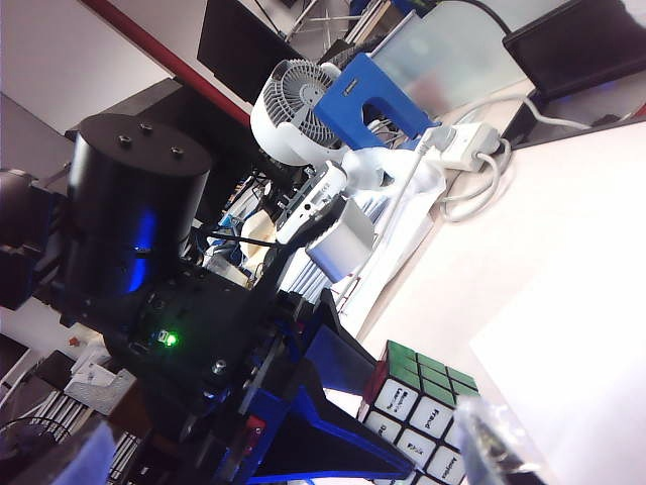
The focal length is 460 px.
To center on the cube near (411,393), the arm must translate right.
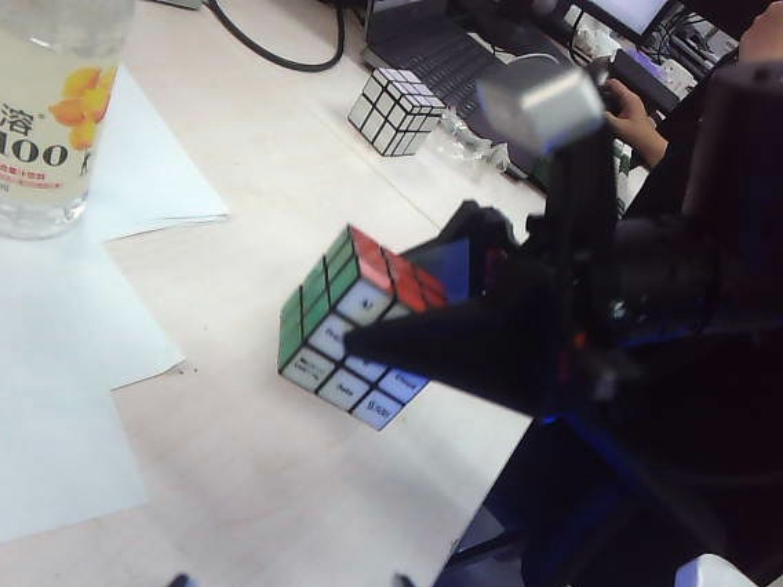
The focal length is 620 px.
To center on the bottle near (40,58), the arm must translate left.
